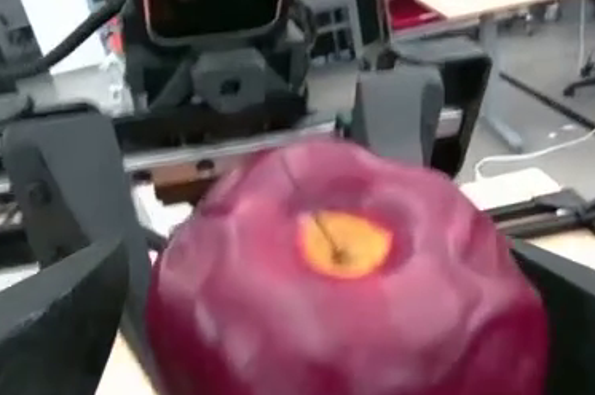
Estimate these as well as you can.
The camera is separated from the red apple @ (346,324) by 0.064 meters.
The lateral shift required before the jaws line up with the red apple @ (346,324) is 0.001 meters to the right.
